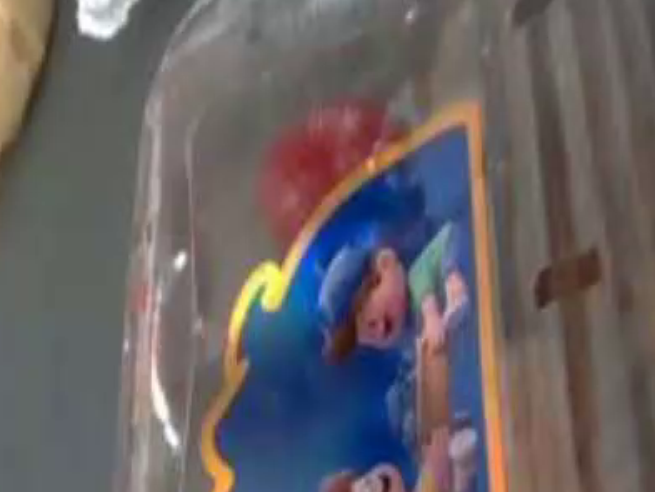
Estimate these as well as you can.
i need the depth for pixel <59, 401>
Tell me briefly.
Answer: Estimated at 22.8 cm.
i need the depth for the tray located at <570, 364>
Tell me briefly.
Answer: Estimated at 10.5 cm.
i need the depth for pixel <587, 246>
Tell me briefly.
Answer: Estimated at 10.9 cm.
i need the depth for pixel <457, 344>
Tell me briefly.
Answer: Estimated at 11.5 cm.
